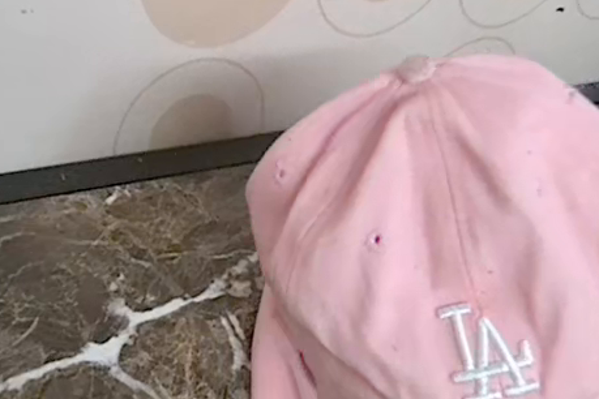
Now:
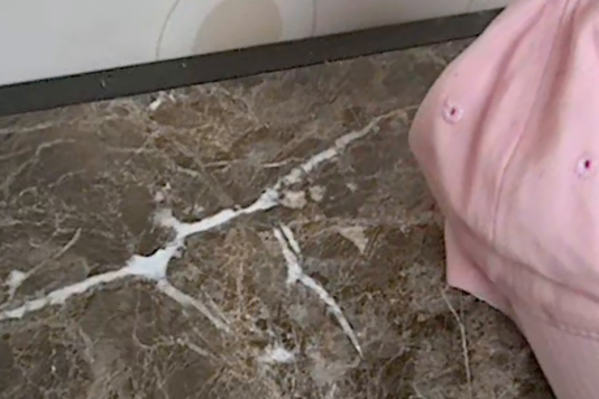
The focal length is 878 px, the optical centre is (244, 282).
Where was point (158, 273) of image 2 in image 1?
[111, 359]
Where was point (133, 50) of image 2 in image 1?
[92, 146]
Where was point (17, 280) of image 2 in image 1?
out of view
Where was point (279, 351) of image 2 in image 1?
out of view
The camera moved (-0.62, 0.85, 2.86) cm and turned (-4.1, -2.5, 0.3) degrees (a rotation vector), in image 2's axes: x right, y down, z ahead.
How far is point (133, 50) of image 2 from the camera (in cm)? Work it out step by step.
Match in image 1: (92, 146)
Lens distortion: small, but non-square pixels can throw off triangulation
Estimated depth ≈ 48.2 cm
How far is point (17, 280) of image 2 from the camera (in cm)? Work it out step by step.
Match in image 1: out of view, so can't triangulate
Estimated depth ≈ 36.6 cm
